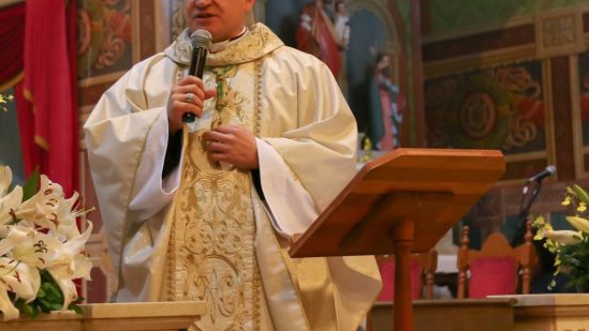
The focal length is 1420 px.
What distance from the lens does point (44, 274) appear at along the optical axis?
2.94 m

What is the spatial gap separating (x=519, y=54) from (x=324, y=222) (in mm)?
8955

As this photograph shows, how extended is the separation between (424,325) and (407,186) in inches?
44.5

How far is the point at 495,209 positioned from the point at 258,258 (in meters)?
8.26

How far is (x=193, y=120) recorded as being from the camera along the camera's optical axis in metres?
3.79

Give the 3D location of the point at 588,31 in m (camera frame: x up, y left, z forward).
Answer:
(1.07, -2.35, 11.42)

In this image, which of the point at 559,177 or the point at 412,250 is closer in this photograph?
the point at 412,250

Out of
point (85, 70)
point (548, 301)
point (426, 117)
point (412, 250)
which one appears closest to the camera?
point (412, 250)

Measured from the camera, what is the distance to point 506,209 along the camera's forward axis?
39.1 feet

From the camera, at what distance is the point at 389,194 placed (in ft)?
10.9

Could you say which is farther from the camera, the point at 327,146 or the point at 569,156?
the point at 569,156

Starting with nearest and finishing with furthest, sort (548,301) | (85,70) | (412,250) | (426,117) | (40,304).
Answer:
(40,304) → (412,250) → (548,301) → (85,70) → (426,117)

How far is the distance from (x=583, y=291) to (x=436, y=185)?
1.48 metres

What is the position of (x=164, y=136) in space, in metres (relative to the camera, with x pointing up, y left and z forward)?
(0.08, 0.35, 3.85)

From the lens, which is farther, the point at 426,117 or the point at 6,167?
the point at 426,117

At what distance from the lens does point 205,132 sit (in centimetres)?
399

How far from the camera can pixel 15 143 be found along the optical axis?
11.1m

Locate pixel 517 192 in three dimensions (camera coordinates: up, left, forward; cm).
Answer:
(-22, -184, 1184)

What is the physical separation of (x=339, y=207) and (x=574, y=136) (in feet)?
28.1

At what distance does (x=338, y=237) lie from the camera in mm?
3322

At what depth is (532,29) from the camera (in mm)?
11866

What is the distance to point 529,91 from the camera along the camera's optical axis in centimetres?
1188

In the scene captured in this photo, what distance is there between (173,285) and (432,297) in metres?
3.84
